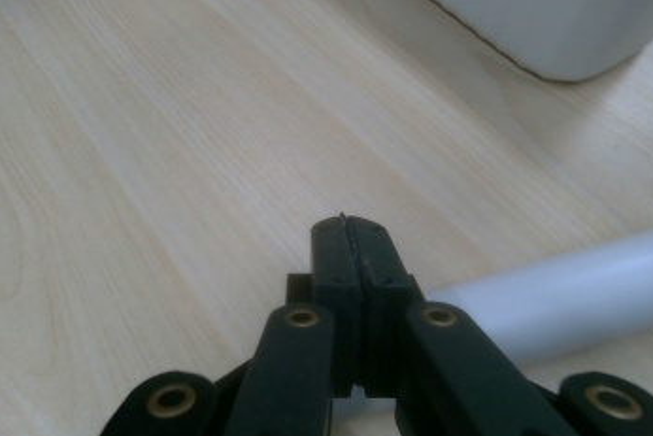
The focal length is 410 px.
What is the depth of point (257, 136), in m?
0.159
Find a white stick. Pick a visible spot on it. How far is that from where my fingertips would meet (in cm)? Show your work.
Where the fingertips would meet: at (339, 246), depth ≈ 11.2 cm
White stick: at (587, 287), depth ≈ 11.6 cm
Ahead = object depth - fingertip depth = 11.6 - 11.2 = 0.4 cm
Right of the fingertips ≈ 7.1 cm
Down from the fingertips ≈ 1.2 cm
Distance = √(ahead² + right² + down²) = √(0.4² + 7.1² + 1.2²) = 7.2 cm
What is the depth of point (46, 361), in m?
0.122
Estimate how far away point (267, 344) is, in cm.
6.4
